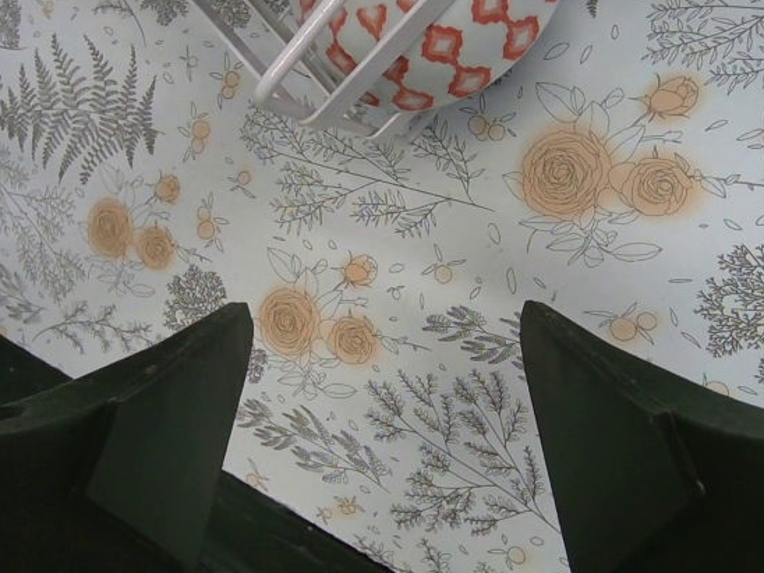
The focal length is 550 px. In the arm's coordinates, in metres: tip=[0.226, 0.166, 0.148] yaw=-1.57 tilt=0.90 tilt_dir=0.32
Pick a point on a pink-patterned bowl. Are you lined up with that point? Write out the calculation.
Pink-patterned bowl: at (490, 28)
Going straight down, the gripper lands at: (487, 275)
Offset right in the picture ~ 0.018 m
Offset up in the picture ~ 0.092 m
Picture right, in the arm's axes = (cos(yaw), sin(yaw)) = (cos(-1.57), sin(-1.57)) = (0.001, -1.000)
Picture up, in the arm's axes = (-sin(yaw), cos(yaw)) = (1.000, 0.001)
Move = offset right * picture right + offset up * picture up = 0.018 * (0.001, -1.000) + 0.092 * (1.000, 0.001) = (0.092, -0.018) m
New position = tip + move = (0.226, 0.166) + (0.092, -0.018) = (0.318, 0.148) m
Distance to move = sqrt(0.092**2 + (-0.018)**2) = 0.094 m
Lined up (within 0.02 m)? 0.094 >= 0.02, so no
